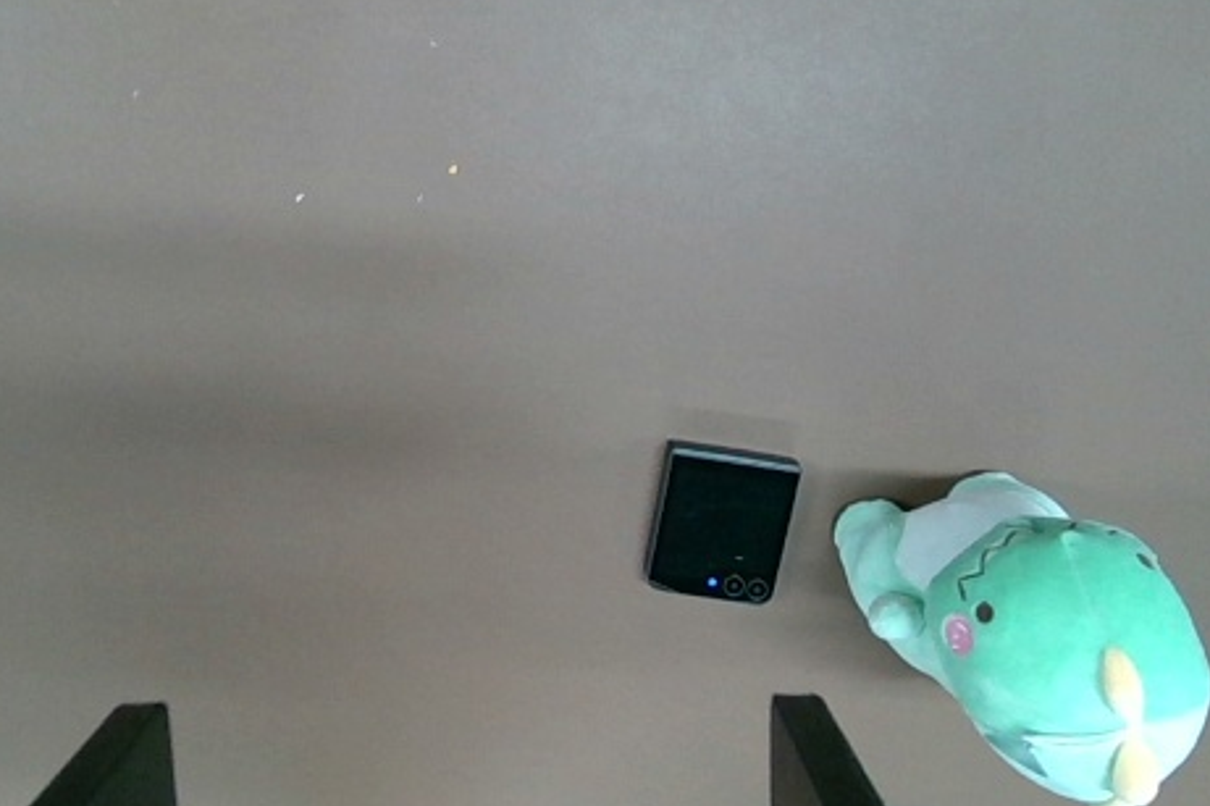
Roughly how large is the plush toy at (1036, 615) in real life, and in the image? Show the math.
Actual span ≈ 15.2 cm
Endpoints: (924, 508), (1184, 757)
Span in the image = √((1184 - 924)² + (757 - 508)²) = 360 px
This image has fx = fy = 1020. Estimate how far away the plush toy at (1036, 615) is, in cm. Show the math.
Distance from the camera = focal length · actual span / span in the image = 1020 · 15.2 / 360 = 43.1 cm
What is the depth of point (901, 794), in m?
0.597
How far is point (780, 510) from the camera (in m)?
0.550
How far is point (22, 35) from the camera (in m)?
0.512
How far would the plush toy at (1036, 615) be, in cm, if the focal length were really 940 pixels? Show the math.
Distance from the camera = focal length · actual span / span in the image = 940 · 15.2 / 360 = 39.7 cm
